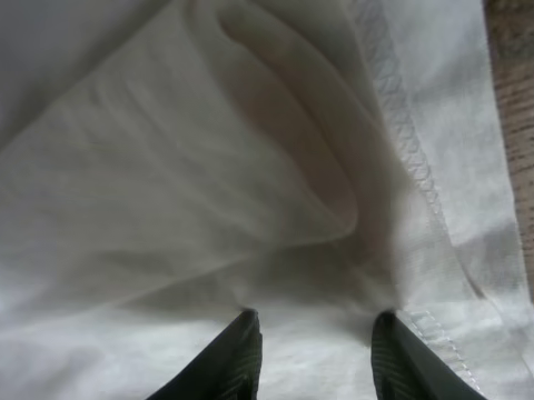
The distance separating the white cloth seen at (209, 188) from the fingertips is 0.05 meters.
